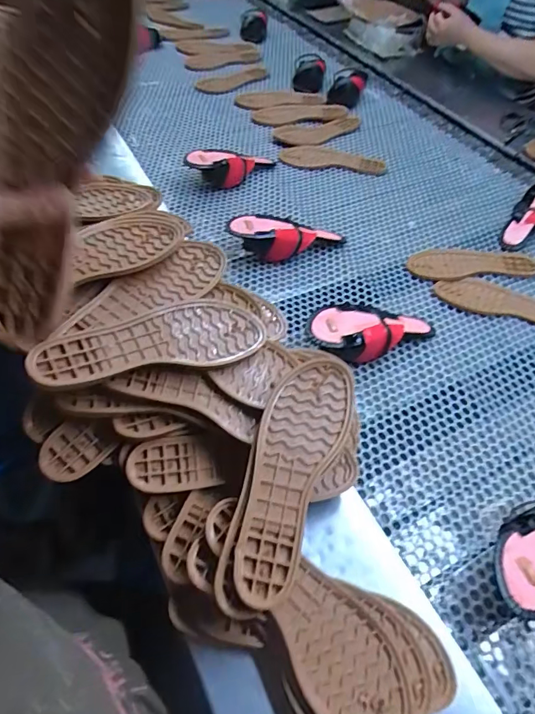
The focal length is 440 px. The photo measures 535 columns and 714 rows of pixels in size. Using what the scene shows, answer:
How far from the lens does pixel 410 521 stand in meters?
0.54

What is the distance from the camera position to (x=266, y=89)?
4.132ft

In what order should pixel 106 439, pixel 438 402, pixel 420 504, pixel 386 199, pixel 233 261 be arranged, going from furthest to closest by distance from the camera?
pixel 386 199, pixel 233 261, pixel 438 402, pixel 420 504, pixel 106 439

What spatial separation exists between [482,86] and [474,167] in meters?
0.38

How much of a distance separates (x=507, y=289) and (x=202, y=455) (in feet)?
2.04

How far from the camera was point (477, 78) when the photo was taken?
3.997 ft

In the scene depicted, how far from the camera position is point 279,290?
2.551 ft

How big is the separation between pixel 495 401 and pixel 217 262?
1.467ft

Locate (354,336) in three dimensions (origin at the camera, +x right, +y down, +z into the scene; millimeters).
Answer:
(125, -30, 633)

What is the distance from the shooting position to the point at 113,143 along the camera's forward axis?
3.259 feet

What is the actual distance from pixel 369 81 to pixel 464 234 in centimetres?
63.3

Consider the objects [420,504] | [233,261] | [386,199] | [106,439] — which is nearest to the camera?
[106,439]

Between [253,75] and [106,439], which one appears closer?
[106,439]

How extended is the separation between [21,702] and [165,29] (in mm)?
1725

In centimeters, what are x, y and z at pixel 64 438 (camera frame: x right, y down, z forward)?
(-22.2, 8.9, 48.3)

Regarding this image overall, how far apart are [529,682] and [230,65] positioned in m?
1.51

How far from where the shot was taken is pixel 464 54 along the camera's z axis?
1227mm

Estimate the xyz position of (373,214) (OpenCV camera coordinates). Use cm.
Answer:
(22.2, -30.0, 92.9)

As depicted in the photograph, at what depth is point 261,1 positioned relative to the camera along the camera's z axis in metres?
1.52

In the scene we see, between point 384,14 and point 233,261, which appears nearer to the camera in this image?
point 233,261

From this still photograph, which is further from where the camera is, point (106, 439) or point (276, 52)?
point (276, 52)

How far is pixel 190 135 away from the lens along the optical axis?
3.542 ft

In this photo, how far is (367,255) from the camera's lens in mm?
852
